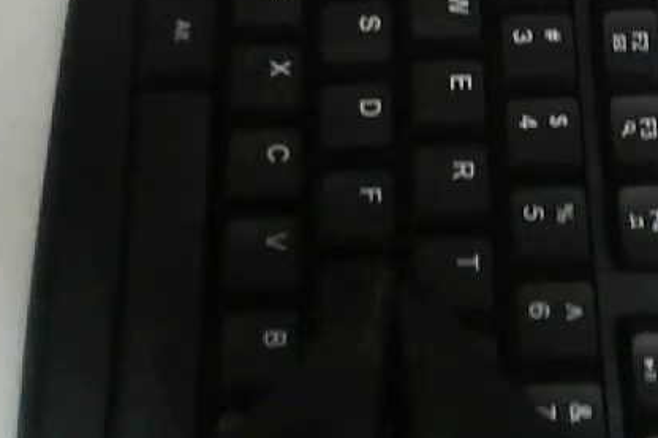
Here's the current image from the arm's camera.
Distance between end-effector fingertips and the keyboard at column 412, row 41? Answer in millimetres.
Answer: Roughly 71 millimetres.
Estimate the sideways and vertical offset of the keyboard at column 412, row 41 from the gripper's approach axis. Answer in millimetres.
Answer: Right 5 millimetres, up 40 millimetres.
